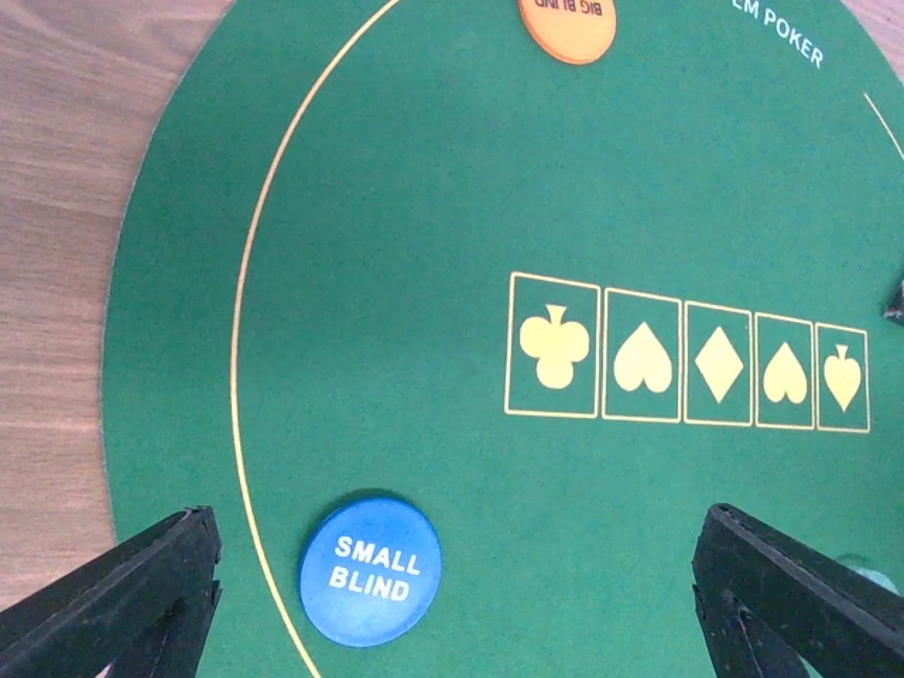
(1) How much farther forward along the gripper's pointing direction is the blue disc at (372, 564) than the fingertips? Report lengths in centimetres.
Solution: 6
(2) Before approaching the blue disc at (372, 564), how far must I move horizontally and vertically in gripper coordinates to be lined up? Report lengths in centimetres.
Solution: left by 3; down by 7
